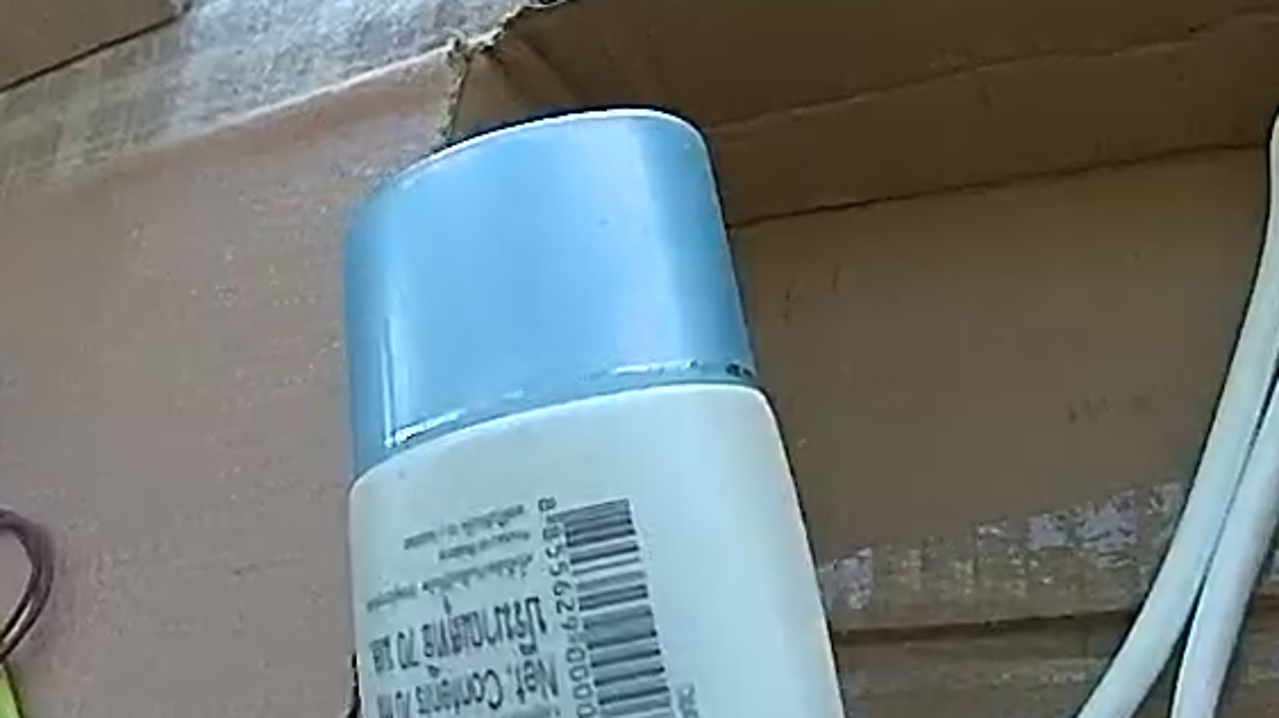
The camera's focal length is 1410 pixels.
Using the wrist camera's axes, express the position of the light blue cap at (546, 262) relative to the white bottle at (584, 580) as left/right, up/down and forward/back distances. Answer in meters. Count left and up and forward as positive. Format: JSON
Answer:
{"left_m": 0.004, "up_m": 0.027, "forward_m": 0.010}
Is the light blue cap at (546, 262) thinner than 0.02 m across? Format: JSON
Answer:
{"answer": false}
